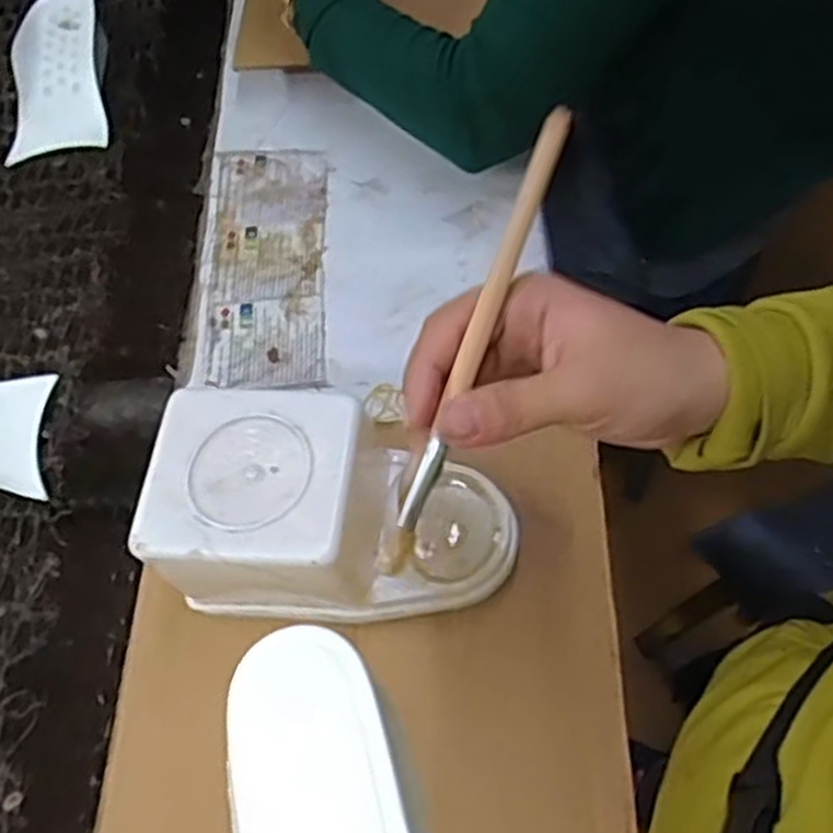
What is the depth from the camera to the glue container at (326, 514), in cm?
48.9
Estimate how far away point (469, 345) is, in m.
0.298
